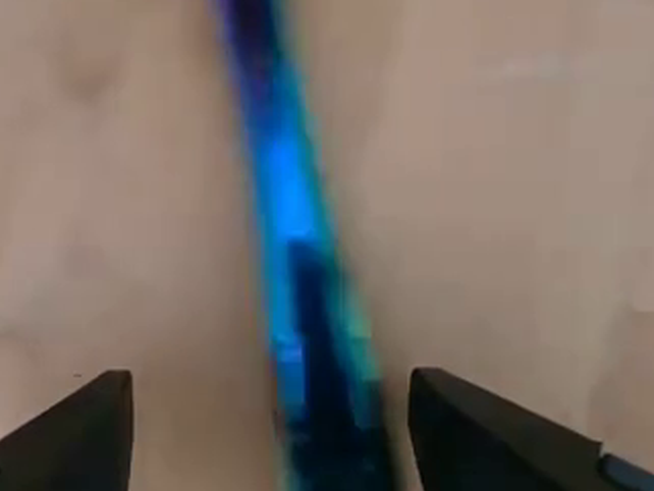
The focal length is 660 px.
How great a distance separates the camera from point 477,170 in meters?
0.122

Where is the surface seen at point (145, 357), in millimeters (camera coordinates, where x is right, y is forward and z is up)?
(-33, 117, -21)

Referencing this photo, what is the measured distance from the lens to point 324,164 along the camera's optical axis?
121 millimetres

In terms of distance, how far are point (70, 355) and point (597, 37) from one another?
0.109 meters

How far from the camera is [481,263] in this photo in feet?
0.397

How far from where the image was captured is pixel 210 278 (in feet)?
0.390

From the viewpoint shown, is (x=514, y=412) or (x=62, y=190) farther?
(x=62, y=190)

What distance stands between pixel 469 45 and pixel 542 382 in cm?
6.0

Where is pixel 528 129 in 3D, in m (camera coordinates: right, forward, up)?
(0.034, 0.123, 0.020)

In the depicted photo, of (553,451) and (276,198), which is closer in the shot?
(553,451)

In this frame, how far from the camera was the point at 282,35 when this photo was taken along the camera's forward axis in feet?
0.396

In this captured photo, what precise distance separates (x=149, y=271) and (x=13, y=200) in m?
0.030

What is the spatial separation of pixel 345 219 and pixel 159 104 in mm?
40

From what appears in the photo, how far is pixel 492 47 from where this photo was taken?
12.4cm

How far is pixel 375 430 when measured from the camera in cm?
11.6

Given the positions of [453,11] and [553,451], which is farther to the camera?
[453,11]

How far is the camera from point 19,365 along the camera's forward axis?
0.380 ft

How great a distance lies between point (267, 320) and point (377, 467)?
0.032 m

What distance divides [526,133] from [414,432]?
0.055m

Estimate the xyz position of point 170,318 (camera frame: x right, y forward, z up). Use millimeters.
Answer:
(-29, 118, -13)

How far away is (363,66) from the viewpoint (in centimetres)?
12.3
